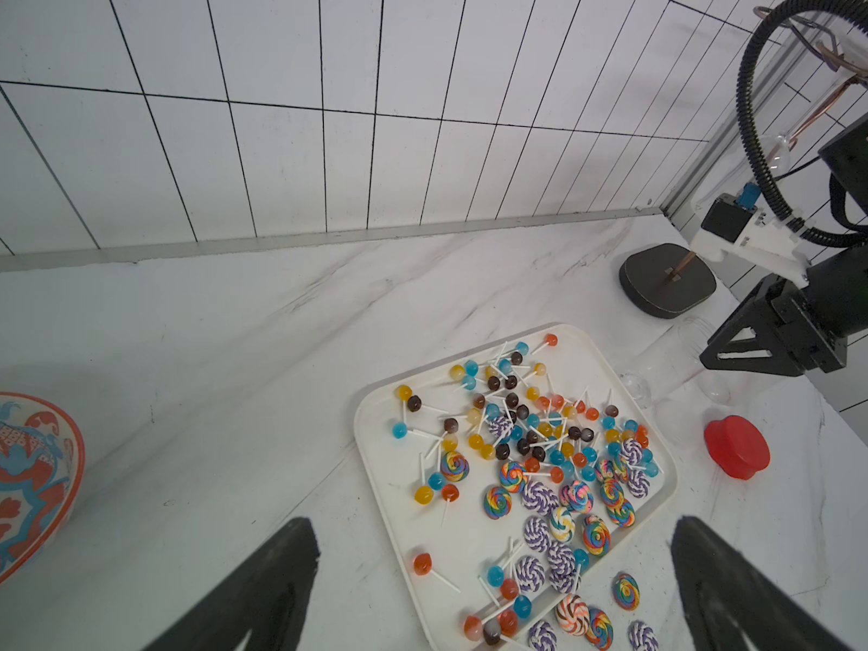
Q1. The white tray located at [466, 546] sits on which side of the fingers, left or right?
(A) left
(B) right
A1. A

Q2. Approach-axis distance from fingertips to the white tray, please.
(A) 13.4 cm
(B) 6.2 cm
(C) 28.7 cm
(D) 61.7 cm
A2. A

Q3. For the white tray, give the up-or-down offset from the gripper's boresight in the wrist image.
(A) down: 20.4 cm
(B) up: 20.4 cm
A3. A

